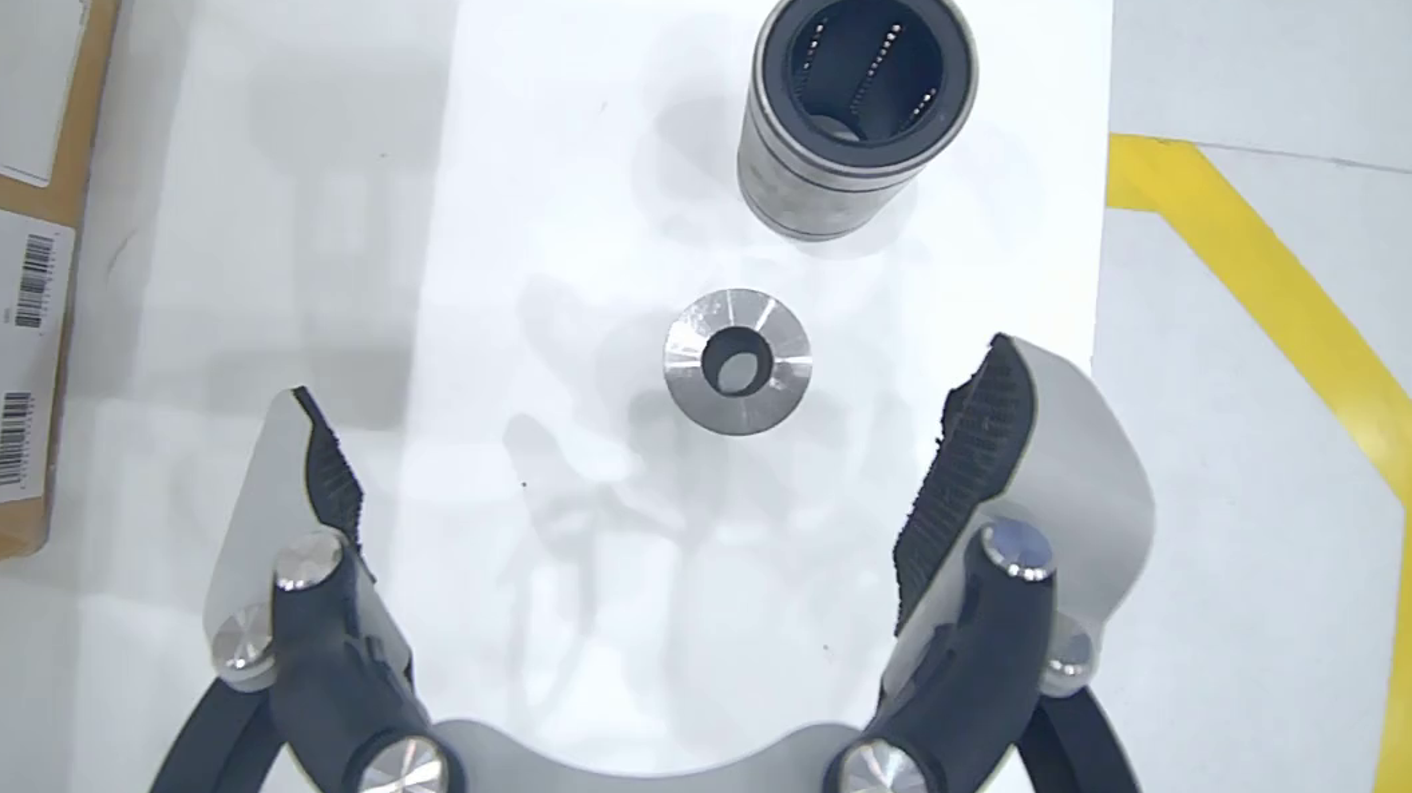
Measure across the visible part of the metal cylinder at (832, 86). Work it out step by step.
Real size ≈ 5.0 cm
Edges: (766, 17), (916, 173)
Size in the image = √((916 − 766)² + (173 − 17)²) = 216 px
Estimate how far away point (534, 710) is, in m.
0.21
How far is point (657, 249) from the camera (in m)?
0.22
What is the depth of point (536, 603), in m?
0.22
